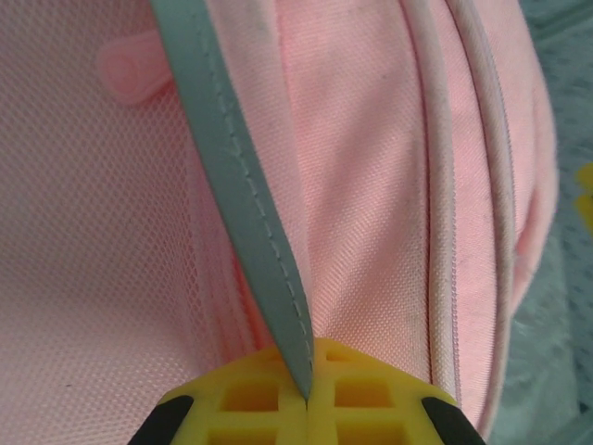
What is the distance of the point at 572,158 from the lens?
0.651 metres

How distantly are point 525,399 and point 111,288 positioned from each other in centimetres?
64.3

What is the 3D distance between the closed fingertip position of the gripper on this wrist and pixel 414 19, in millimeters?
116

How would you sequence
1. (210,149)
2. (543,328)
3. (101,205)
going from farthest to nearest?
1. (543,328)
2. (101,205)
3. (210,149)

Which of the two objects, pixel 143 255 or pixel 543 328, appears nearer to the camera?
pixel 143 255

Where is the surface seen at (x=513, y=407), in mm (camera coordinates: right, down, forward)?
(315, 265, 517)

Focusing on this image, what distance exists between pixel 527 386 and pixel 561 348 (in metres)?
0.125

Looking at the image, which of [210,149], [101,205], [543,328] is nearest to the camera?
[210,149]

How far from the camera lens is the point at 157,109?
80 millimetres

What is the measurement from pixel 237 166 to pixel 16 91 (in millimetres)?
54

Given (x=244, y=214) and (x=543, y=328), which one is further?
(x=543, y=328)

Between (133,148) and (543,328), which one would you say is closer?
(133,148)

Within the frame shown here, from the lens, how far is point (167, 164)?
0.082 metres

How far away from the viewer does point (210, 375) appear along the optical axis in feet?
0.235

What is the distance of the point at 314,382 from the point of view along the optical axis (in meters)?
0.068

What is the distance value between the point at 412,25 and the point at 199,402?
0.426 ft

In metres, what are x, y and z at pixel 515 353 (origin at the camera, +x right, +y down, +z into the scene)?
(0.325, 0.193, 0.529)

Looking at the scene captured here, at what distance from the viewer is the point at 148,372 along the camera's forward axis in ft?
0.300

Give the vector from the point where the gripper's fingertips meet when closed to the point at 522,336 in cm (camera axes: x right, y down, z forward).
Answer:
(34.1, 13.6, 44.9)

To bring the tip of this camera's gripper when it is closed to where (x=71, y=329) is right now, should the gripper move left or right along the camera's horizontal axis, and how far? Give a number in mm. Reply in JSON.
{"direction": "left", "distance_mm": 55}

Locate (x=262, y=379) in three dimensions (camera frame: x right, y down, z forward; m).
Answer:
(-0.006, 0.031, 0.071)

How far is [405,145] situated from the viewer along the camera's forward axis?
0.412ft

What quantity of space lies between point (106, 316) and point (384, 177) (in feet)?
0.302

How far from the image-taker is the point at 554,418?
0.575 meters

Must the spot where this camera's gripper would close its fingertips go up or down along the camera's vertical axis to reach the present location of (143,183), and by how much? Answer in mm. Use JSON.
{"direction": "up", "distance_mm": 44}

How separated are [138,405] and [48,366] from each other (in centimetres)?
2.3

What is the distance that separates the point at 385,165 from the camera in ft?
0.404
